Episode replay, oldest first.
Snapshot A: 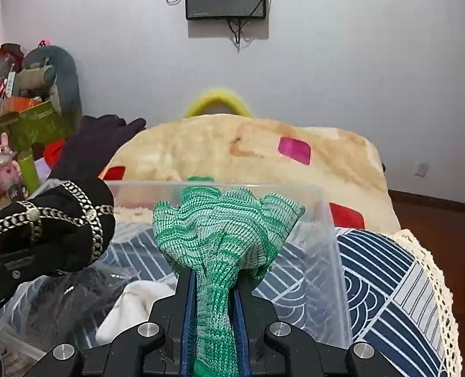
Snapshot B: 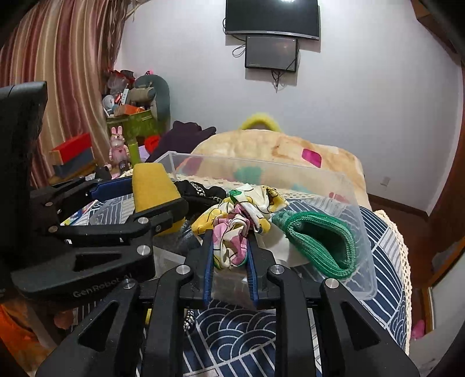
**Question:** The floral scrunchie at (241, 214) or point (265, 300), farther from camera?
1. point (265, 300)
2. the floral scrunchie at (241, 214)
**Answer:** 2. the floral scrunchie at (241, 214)

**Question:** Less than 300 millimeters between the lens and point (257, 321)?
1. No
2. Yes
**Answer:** 2. Yes

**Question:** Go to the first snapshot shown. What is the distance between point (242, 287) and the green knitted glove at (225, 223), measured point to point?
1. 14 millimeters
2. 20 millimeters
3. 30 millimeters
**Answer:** 3. 30 millimeters

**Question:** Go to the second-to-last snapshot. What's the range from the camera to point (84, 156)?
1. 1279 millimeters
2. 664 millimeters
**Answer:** 2. 664 millimeters

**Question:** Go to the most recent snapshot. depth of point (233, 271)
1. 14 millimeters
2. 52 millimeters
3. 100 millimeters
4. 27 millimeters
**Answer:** 3. 100 millimeters

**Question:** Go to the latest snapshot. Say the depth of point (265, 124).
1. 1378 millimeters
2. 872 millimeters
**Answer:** 1. 1378 millimeters

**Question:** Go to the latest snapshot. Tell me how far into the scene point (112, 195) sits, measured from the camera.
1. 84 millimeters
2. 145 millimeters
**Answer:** 2. 145 millimeters

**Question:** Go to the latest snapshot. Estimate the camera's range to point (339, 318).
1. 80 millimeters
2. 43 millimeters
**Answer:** 2. 43 millimeters

